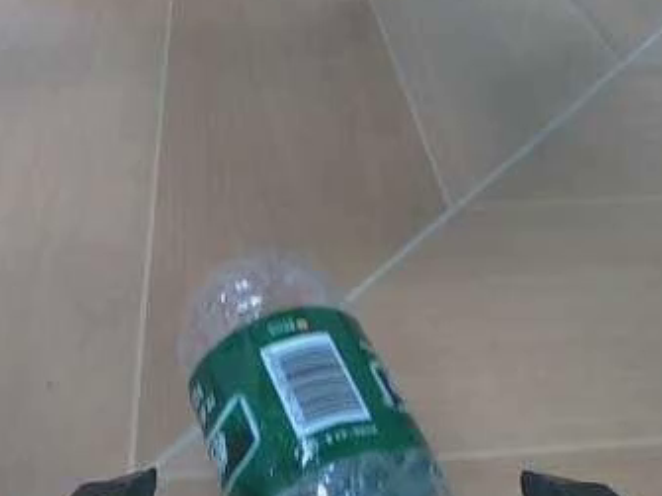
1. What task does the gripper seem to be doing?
Reaching to pick something up off the floor
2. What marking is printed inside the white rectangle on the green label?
A barcode of dark stripes
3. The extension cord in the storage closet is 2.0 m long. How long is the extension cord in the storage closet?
2.0 m
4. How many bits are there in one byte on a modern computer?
Eight bits
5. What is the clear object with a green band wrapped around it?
It is a clear plastic bottle with a green label.
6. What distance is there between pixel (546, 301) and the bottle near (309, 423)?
about 16.1 cm
